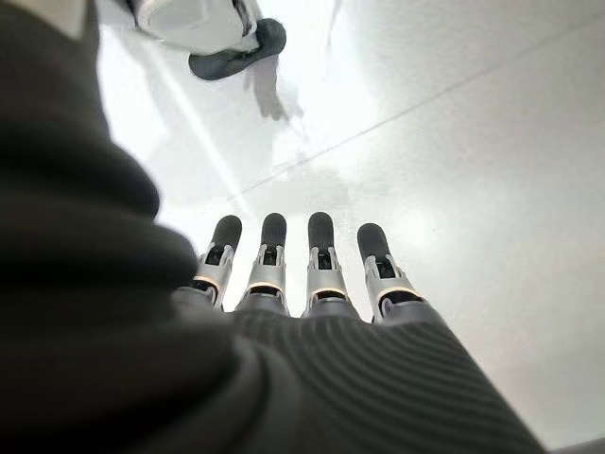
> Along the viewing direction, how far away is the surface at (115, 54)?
Estimated at 53.2 centimetres.
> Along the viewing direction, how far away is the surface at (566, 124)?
Estimated at 49.3 centimetres.
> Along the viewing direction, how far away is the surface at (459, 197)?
Estimated at 54.7 centimetres.
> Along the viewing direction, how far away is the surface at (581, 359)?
Estimated at 64.3 centimetres.
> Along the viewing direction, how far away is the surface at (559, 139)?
Estimated at 50.2 centimetres.
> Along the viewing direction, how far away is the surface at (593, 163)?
Estimated at 50.9 centimetres.
